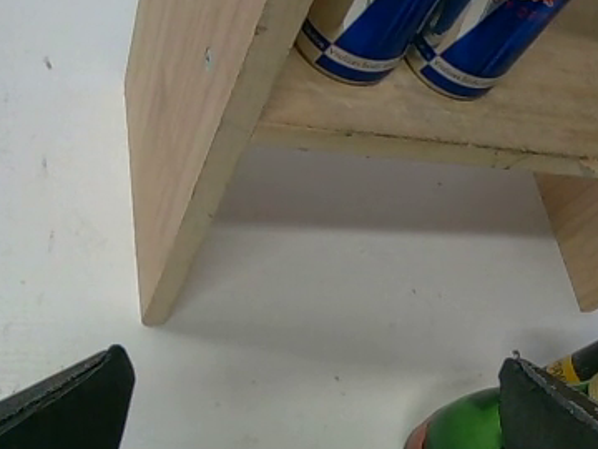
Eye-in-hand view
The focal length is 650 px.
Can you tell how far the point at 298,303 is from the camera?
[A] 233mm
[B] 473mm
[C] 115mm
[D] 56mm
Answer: [B] 473mm
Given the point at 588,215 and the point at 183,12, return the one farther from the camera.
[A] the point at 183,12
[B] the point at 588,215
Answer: [B] the point at 588,215
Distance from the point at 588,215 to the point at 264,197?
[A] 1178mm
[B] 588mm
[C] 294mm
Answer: [C] 294mm
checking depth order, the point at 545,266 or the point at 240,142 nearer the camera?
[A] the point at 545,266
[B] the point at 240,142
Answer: [B] the point at 240,142
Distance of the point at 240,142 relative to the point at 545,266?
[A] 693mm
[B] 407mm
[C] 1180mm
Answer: [B] 407mm
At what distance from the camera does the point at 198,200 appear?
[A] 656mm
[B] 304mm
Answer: [B] 304mm
